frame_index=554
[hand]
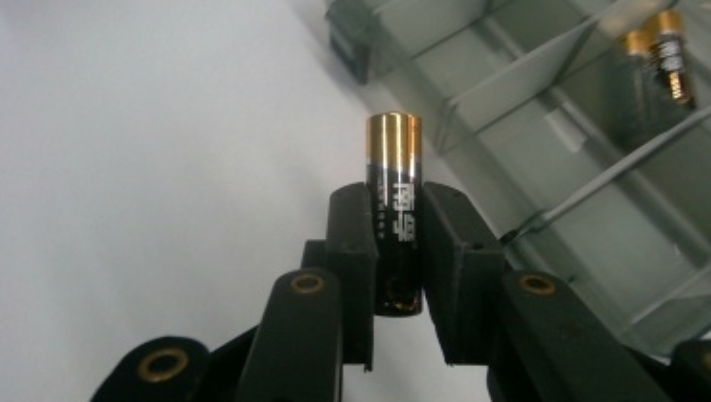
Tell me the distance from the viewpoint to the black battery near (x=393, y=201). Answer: approximately 8.9 centimetres
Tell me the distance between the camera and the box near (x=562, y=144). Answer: approximately 17.6 centimetres
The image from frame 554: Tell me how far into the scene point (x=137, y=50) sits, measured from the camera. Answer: approximately 21.1 centimetres
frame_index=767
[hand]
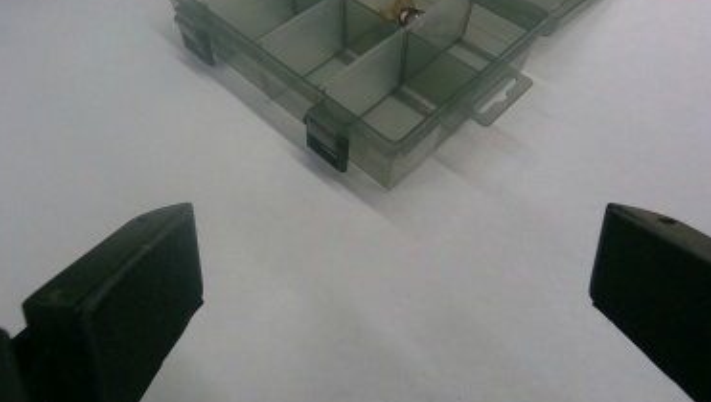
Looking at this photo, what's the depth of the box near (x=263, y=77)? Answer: approximately 23.1 centimetres
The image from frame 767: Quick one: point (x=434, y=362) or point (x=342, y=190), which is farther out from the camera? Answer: point (x=342, y=190)
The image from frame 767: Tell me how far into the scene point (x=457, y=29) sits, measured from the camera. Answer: approximately 26.2 centimetres
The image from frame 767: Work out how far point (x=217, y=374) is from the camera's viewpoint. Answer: approximately 17.4 centimetres
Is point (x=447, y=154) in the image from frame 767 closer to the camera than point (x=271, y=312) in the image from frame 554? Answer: no
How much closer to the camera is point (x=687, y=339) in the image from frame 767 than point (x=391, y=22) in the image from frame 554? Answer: 9.5 centimetres
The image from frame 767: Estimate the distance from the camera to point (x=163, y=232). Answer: approximately 7.8 centimetres
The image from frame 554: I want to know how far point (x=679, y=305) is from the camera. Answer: approximately 14.1 centimetres
